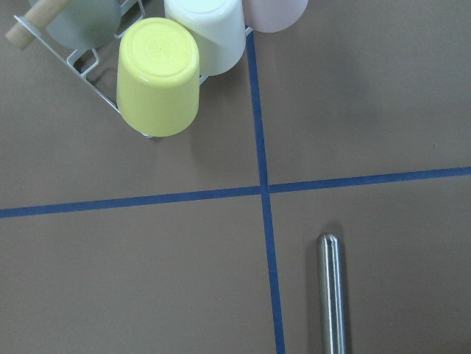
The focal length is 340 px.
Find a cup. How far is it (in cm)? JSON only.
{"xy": [157, 88], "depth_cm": 24.9}
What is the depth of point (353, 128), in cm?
40.3
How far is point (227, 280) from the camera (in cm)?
38.9
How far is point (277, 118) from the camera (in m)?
0.403
